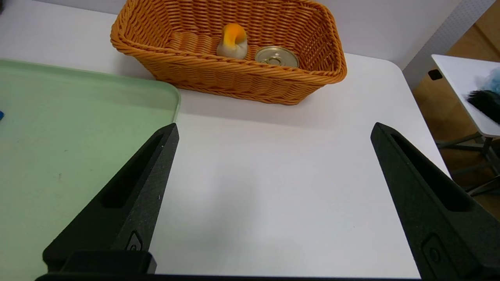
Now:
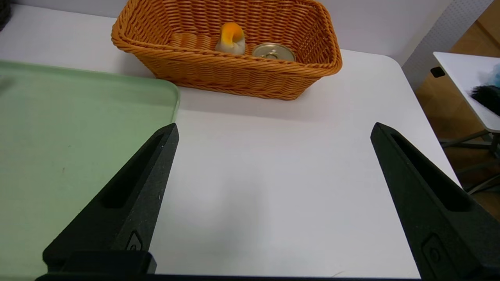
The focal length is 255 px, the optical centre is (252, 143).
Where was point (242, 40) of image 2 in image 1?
[244, 42]
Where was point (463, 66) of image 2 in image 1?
[461, 70]
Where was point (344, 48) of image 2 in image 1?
[347, 52]
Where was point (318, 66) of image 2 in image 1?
[323, 74]
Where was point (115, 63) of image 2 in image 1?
[112, 62]
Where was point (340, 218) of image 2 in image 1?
[341, 228]
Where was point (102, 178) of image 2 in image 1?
[100, 185]
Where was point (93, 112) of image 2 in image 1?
[90, 114]
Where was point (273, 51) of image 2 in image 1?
[276, 55]
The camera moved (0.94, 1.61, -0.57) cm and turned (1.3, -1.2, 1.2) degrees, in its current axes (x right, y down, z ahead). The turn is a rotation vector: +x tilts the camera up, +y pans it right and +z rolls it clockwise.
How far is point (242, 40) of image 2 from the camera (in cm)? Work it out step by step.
Match in image 1: (244, 42)
Lens distortion: small
Without the rotation = (244, 42) rotated by (-1.3, 1.2, -1.2) degrees = (247, 49)
Parallax in y = 49 − 40 = 9 px, too small to triangulate
Depth by eye ≈ 42.1 cm
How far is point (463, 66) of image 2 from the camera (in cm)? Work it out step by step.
Match in image 1: (461, 70)
Lens distortion: small
Without the rotation = (461, 70) rotated by (-1.3, 1.2, -1.2) degrees = (467, 71)
Parallax in y = 71 − 66 = 5 px, too small to triangulate
Depth by eye ≈ 102.1 cm
